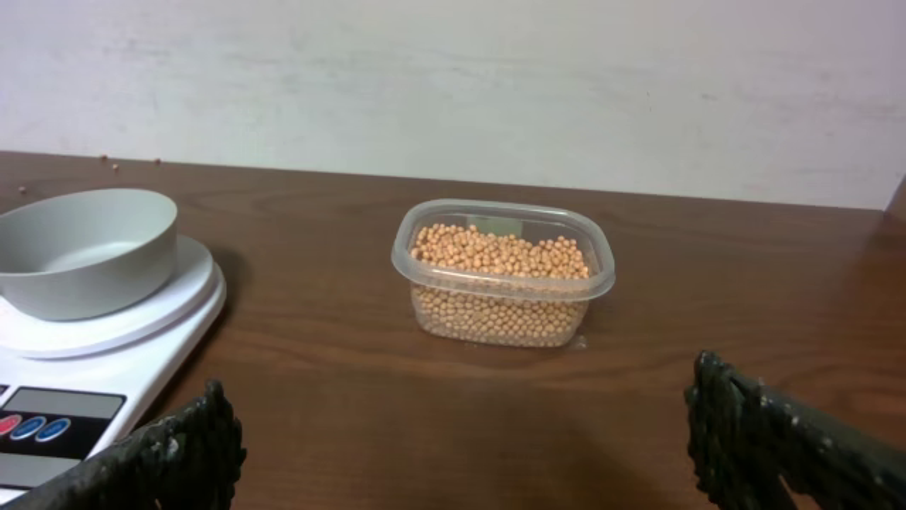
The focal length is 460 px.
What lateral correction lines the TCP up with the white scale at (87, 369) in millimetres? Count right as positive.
-226

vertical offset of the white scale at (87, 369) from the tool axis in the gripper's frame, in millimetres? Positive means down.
113

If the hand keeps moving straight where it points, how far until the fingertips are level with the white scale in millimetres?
154

